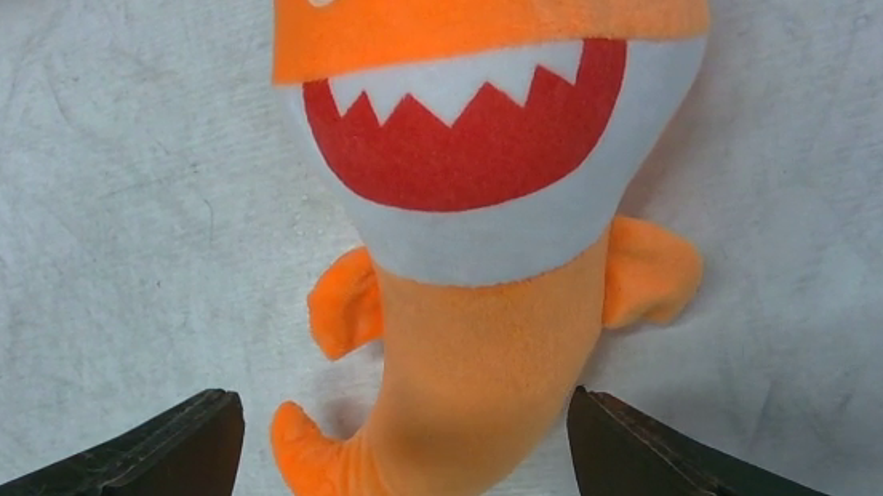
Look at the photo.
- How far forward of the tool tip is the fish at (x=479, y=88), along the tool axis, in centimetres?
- 4.2 cm
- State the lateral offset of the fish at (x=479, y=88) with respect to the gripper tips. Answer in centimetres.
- Right 1.8 cm
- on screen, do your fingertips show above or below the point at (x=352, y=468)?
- Above
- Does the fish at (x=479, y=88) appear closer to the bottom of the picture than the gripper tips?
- No
